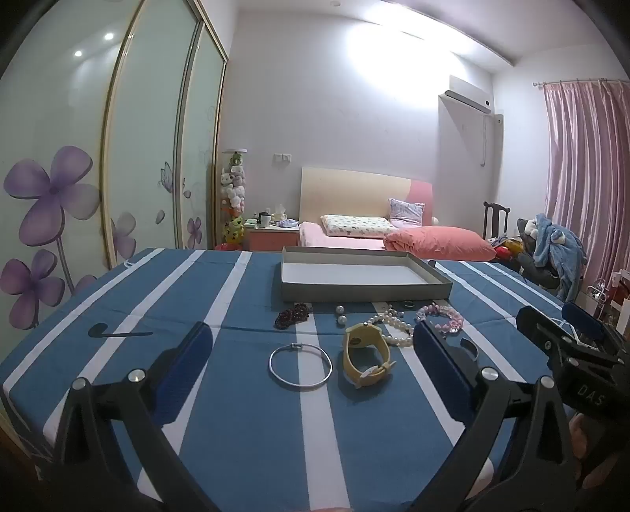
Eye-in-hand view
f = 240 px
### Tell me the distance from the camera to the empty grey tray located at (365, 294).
Approximately 0.38 m

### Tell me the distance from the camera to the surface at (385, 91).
Approximately 2.04 m

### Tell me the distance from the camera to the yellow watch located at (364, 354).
Approximately 0.27 m

